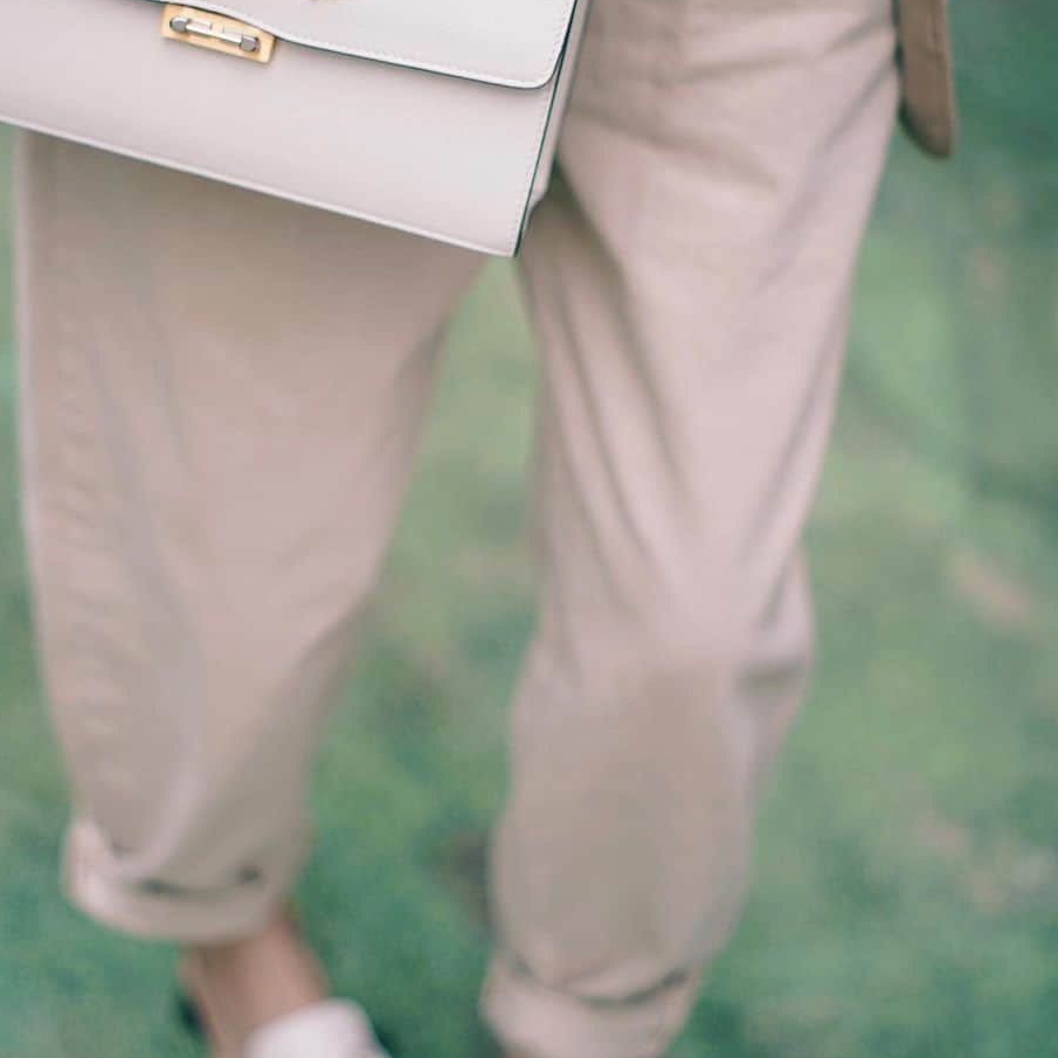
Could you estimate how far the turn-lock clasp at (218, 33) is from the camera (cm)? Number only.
111.2
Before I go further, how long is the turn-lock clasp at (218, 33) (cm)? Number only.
5.0
